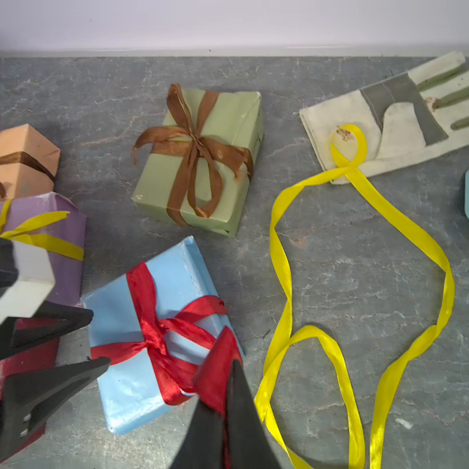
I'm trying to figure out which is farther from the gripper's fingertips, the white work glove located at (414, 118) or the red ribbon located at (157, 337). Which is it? the white work glove
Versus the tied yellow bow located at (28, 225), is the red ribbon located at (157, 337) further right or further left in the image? right
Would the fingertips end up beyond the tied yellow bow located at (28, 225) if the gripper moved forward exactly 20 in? yes
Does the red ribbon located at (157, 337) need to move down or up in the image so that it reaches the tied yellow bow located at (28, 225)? up
